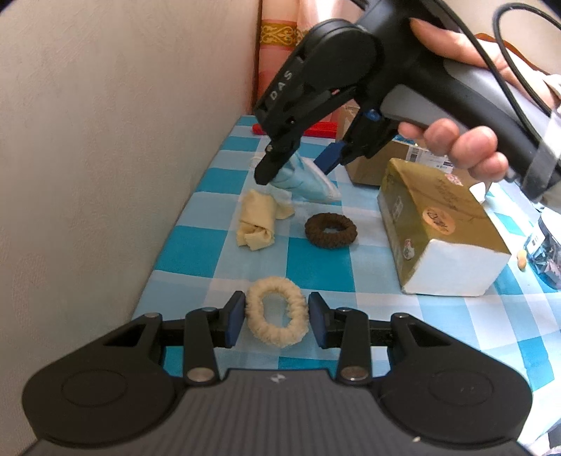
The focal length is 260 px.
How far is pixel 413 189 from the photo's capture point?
0.202 metres

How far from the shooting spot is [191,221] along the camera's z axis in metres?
0.242

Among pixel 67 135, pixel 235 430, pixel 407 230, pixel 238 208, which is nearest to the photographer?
pixel 235 430

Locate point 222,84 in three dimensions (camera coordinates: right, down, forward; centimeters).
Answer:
(-7.8, -21.5, 32.1)

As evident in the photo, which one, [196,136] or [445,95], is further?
[196,136]

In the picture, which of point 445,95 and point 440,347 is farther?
point 445,95

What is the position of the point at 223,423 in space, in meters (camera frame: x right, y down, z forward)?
(-0.011, 0.039, 0.043)

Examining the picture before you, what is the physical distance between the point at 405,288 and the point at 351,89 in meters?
0.153

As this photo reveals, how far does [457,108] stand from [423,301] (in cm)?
15.2

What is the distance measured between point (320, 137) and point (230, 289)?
0.335 metres

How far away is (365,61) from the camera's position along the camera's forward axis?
4.64 inches

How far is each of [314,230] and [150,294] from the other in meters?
0.145

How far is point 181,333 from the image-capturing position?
90mm

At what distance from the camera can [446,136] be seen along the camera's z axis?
10.2 centimetres

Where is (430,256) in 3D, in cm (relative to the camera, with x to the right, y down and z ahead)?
(10.9, 1.5, 16.4)

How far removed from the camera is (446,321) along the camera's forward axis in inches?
6.79

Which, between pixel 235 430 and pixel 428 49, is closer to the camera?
pixel 235 430

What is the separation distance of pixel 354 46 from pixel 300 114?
0.056 m

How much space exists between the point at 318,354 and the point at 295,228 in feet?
0.404

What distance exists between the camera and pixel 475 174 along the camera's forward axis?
103 mm

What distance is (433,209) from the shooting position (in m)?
0.180

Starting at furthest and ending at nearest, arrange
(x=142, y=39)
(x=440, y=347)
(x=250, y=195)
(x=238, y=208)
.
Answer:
(x=238, y=208)
(x=250, y=195)
(x=142, y=39)
(x=440, y=347)

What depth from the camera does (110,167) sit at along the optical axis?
12.5cm
